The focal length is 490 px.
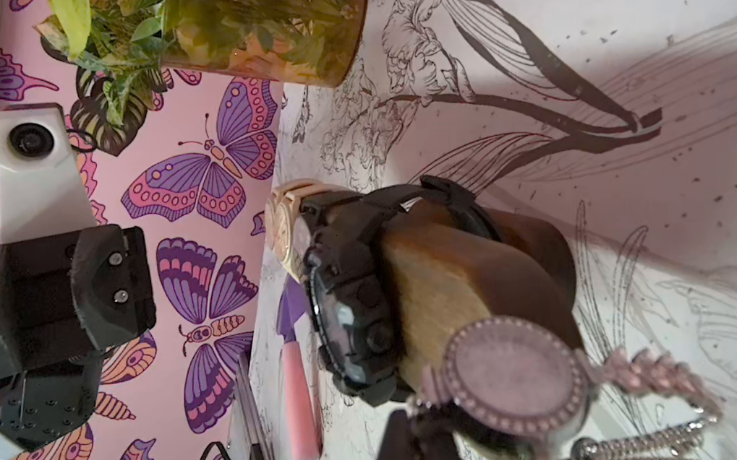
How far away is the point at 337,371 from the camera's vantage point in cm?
18.6

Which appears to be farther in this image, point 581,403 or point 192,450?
point 192,450

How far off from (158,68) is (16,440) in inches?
11.66

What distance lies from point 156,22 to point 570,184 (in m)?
0.355

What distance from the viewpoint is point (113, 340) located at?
0.304 meters

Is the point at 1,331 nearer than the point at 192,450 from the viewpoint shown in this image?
Yes

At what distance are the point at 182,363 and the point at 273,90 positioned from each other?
455 mm

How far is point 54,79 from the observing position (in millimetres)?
721

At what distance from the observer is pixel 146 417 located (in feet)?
2.923

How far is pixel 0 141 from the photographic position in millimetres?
296

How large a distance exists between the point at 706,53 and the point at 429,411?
5.54 inches

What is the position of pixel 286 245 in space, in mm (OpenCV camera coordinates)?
(-42, 6, 269)

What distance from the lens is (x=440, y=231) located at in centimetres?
15.7

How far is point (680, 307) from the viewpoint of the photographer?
0.157m

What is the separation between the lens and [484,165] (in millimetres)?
260

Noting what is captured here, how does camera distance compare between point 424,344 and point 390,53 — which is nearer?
point 424,344

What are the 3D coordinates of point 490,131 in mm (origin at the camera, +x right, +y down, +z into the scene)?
(66, -50, 255)

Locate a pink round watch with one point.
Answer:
(516, 381)
